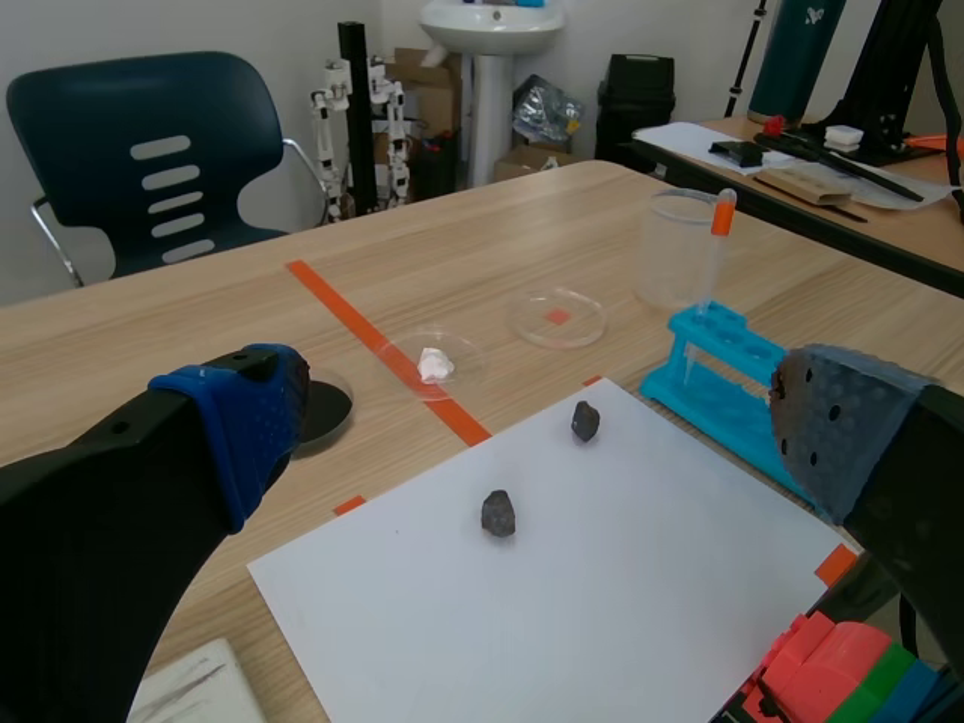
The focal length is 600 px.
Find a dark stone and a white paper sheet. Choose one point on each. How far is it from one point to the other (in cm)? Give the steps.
Dark stone: pixel (497, 511), depth: about 34.4 cm
White paper sheet: pixel (654, 571), depth: about 33.7 cm
Offset in the image plane: about 9.5 cm
Depth offset = 34.4 - 33.7 = 0.7 cm
Straight-line distance = sqrt(offset in the image plane^2 + depth offset^2) = sqrt(9.5^2 + 0.7^2) = 9.5 cm
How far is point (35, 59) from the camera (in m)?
1.307
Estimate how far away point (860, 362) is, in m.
0.093
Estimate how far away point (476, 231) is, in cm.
68.3
